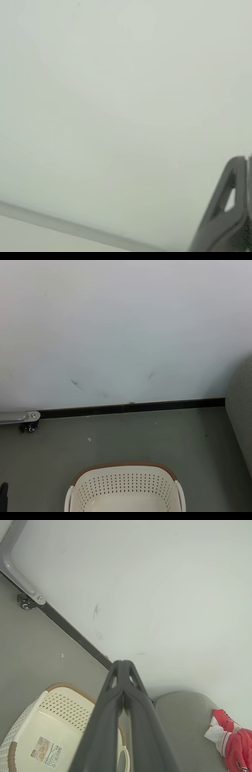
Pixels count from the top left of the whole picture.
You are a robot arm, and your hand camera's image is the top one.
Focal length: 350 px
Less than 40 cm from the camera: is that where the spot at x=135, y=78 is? No.
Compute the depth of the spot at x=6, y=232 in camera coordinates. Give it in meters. 0.838 m.
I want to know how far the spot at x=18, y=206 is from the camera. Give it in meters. 0.884 m.
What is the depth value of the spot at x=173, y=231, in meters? 0.863 m.
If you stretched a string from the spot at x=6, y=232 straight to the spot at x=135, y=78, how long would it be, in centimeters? 46.2 cm.
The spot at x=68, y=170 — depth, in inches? 31.2 in.
